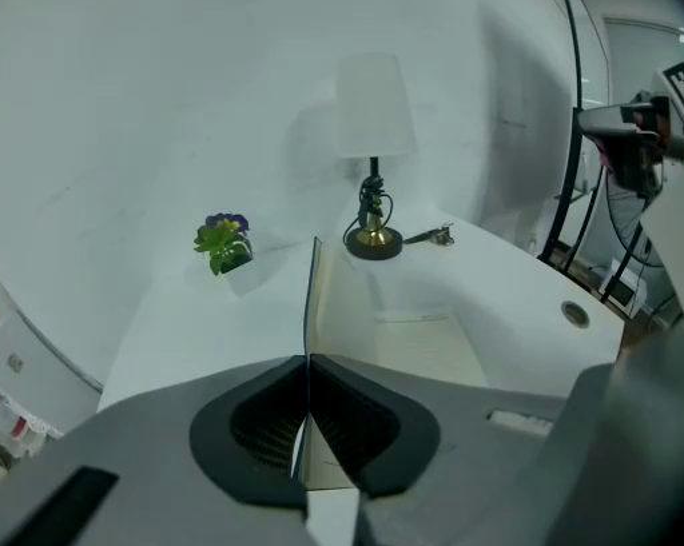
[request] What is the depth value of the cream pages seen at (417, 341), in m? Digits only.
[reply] 0.285
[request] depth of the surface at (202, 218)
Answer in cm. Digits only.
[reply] 38.0
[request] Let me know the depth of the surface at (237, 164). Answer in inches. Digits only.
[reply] 13.9
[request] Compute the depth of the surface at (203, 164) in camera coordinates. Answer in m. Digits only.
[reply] 0.322
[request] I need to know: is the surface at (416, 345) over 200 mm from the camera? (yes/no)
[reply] yes
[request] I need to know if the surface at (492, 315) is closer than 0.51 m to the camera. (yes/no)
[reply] yes
